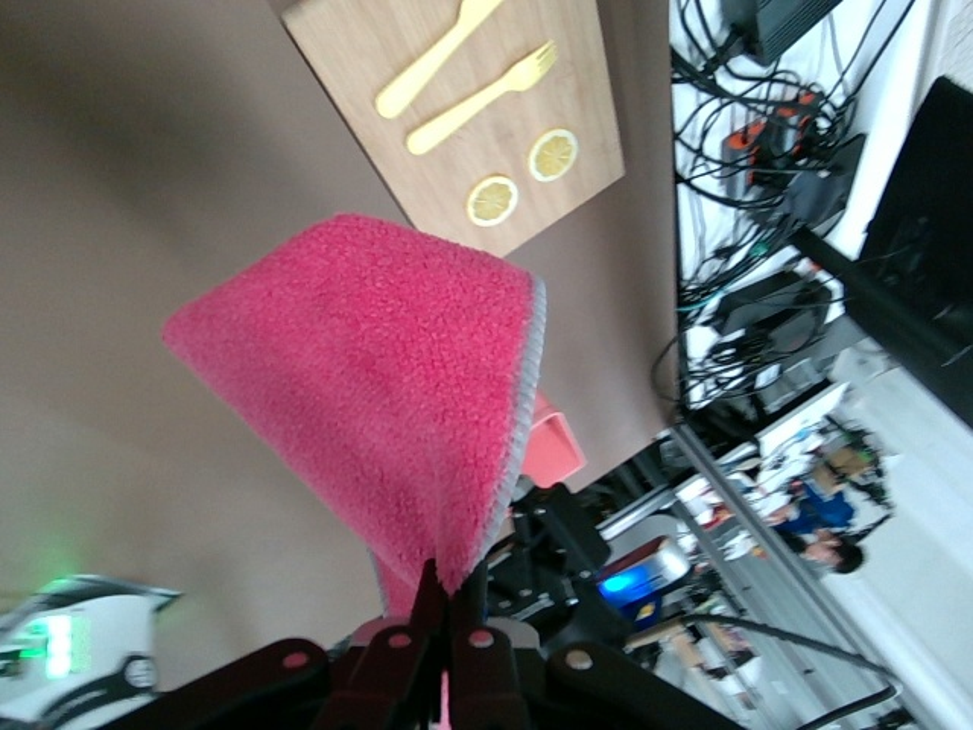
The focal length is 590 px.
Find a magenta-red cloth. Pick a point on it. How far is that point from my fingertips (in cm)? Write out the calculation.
Where the fingertips would meet: pixel (454, 594), depth ≈ 16.4 cm
Magenta-red cloth: pixel (376, 345), depth ≈ 18.9 cm
Forward = object depth - fingertip depth = 18.9 - 16.4 = 2.5 cm
Right of the fingertips ≈ -2.7 cm
Down from the fingertips ≈ -7.0 cm
Straight-line distance = √(forward² + right² + down²) = √(2.5² + (-2.7)² + (-7.0)²) = 7.9 cm
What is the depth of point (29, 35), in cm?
35.3
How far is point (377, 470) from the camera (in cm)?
17.4
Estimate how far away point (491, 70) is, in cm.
46.8
